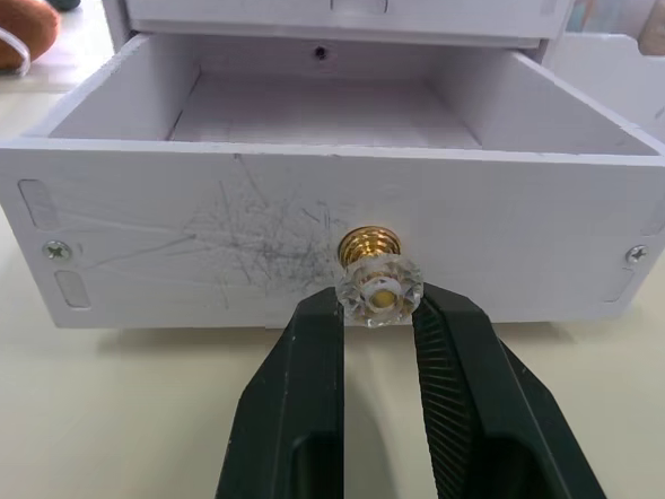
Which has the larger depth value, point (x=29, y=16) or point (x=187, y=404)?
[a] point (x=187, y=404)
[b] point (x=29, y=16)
[b] point (x=29, y=16)
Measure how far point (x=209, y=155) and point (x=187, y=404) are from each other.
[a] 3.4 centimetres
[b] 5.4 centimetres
[b] 5.4 centimetres
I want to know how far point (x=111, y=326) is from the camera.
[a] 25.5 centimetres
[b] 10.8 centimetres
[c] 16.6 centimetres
[b] 10.8 centimetres
